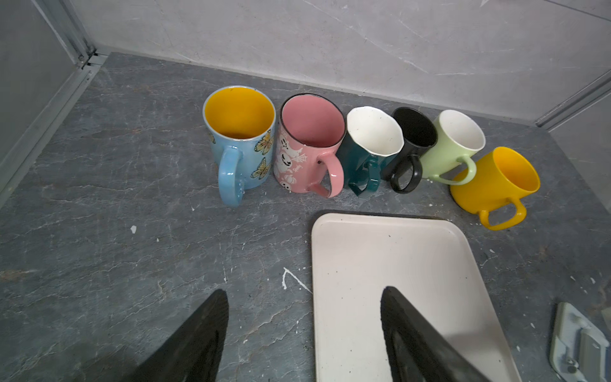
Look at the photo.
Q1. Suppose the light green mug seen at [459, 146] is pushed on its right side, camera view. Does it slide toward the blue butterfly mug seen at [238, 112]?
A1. Yes

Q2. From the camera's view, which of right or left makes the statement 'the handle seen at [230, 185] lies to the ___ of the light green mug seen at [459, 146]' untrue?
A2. Right

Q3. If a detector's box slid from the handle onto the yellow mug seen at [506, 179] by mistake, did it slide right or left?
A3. Right

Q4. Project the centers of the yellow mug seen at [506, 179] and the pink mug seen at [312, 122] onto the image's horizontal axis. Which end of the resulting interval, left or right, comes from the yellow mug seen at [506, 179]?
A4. Right

